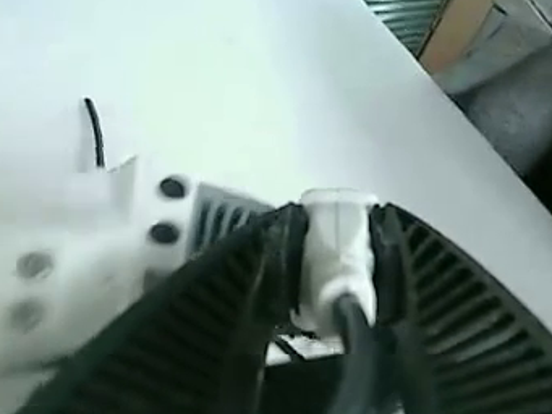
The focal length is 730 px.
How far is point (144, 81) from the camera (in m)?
0.48
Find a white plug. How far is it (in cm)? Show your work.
Position in the image: (335, 256)
Opposite edges: (301, 262), (374, 268)
Apparent size = sqrt((374 - 301)^2 + (268 - 262)^2) = 73 px
Real size ≈ 1.2 cm
Depth = focal length * real size / apparent size = 730 * 1.2 / 73 = 12.0 cm
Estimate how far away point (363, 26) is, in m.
0.64
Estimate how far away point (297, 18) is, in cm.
60.5
